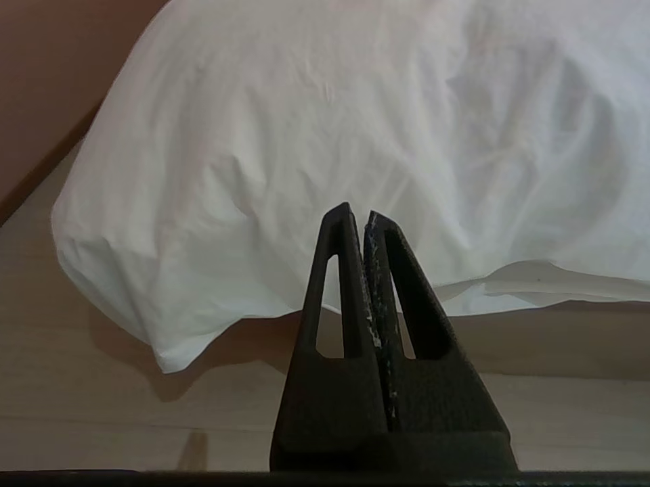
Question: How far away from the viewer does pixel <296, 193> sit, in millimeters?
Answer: 390 mm

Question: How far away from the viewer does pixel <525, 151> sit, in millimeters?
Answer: 367 mm

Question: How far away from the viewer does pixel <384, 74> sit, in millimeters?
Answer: 380 mm

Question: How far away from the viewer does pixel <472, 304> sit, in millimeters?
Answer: 522 mm

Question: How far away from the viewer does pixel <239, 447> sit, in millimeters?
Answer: 719 mm

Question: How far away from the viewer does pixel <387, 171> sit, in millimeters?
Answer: 375 mm

